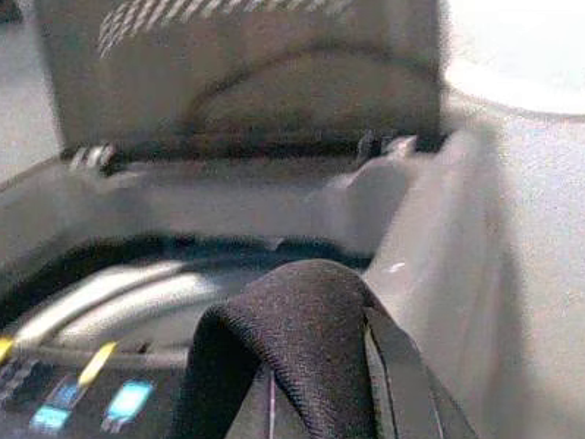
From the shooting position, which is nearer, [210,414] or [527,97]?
[210,414]

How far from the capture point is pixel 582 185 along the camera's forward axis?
61.4 cm

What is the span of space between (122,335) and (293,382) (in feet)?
2.012

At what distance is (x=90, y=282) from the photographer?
2.153 feet

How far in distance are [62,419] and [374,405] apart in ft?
0.814

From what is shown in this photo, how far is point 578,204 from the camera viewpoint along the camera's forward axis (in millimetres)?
621

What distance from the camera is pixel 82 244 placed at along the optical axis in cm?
64.7

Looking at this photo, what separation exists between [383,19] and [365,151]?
0.346 feet

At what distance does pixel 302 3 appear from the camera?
1.684 feet

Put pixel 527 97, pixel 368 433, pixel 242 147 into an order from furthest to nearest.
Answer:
pixel 242 147
pixel 527 97
pixel 368 433

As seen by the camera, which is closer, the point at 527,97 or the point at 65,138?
the point at 527,97

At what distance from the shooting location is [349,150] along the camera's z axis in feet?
1.712

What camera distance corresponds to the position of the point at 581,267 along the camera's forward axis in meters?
0.643

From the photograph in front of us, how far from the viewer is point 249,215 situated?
0.588m

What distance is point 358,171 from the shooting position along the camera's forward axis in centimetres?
51.2

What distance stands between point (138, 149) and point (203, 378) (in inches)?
22.62

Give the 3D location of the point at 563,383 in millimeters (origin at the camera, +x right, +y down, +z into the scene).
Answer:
(316, 192, 698)

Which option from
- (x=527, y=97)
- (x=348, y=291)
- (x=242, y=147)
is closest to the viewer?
(x=348, y=291)

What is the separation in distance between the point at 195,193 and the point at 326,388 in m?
0.538

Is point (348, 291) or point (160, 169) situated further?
point (160, 169)

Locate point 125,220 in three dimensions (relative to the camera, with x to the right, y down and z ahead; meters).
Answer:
(-0.184, 0.001, 0.644)

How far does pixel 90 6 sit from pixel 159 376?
1.465 ft

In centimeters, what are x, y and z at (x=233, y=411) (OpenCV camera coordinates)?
(-0.9, 2.9, 8.8)
